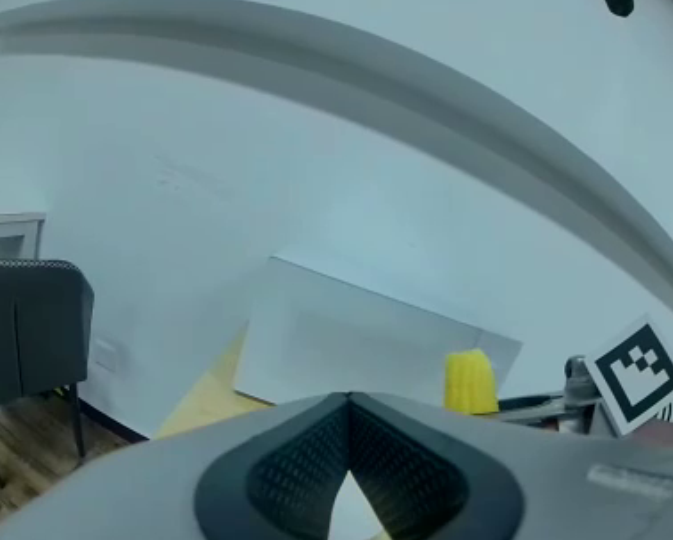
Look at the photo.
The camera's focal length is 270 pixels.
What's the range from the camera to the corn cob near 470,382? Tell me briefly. 215 mm from the camera.
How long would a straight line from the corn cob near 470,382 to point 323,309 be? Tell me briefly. The distance is about 226 mm.
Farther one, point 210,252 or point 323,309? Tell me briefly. Point 210,252, I'd say.
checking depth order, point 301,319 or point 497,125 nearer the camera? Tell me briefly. Point 301,319 is nearer.
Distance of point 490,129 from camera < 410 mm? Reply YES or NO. NO
